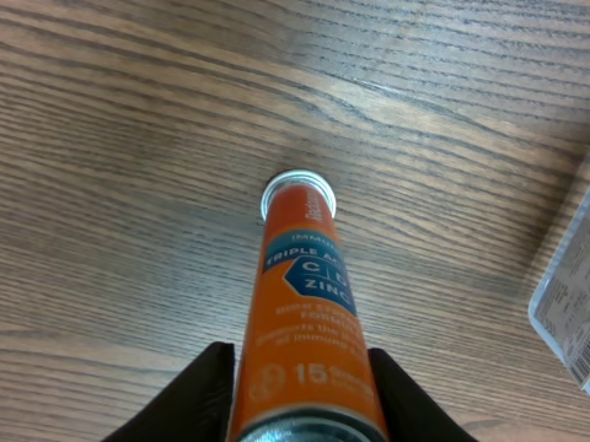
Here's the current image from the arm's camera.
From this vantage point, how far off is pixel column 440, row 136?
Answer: It's 17.7 cm away.
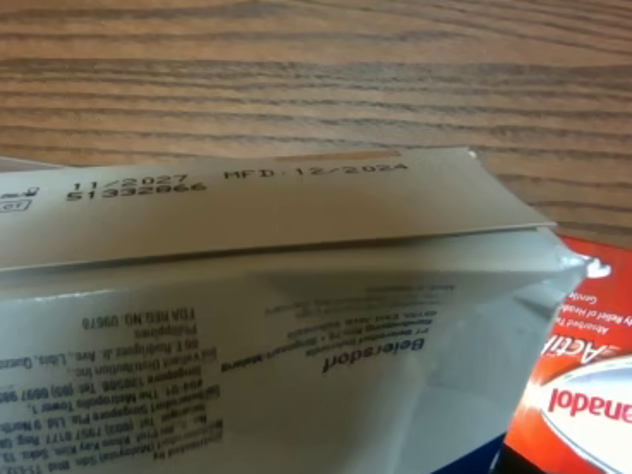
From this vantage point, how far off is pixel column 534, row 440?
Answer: It's 21.3 cm away.
